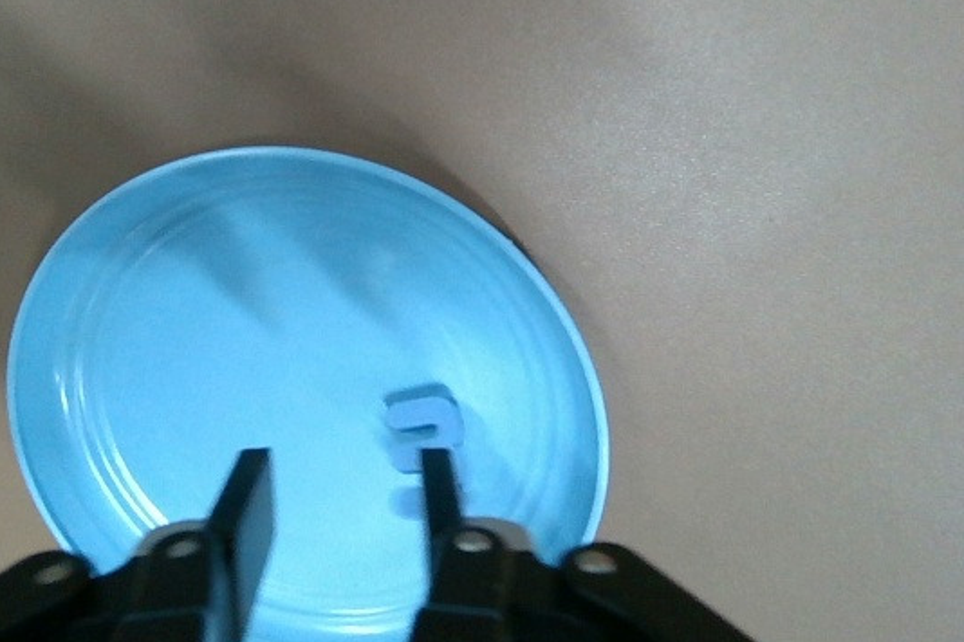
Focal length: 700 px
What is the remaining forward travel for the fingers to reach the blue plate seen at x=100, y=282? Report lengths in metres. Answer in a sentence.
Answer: The approach-axis offset between the TCP and the blue plate seen at x=100, y=282 is 0.073 metres.
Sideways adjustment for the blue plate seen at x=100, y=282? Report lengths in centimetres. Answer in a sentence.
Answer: In the left-right direction, the blue plate seen at x=100, y=282 is displaced from the claw by 8.5 centimetres to the left.
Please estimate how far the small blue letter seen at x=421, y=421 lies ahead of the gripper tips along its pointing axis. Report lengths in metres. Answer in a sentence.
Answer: Looking down the gripper's axis, the fingertips are behind the small blue letter seen at x=421, y=421 by 0.070 metres.
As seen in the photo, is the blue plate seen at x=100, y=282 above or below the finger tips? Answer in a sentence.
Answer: In the photo, the blue plate seen at x=100, y=282 is above the finger tips.
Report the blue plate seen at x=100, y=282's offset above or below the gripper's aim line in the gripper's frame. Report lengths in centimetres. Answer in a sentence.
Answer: For the arm to point straight at the blue plate seen at x=100, y=282, its up/down shift in the tool frame is 3.4 centimetres up.
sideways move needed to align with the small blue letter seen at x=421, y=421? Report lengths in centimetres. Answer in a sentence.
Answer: The horizontal offset in the image from the tool tip to the small blue letter seen at x=421, y=421 is 2.2 centimetres to the right.
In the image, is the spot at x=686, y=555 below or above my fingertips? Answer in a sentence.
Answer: The spot at x=686, y=555 appears below the fingertips in the image.
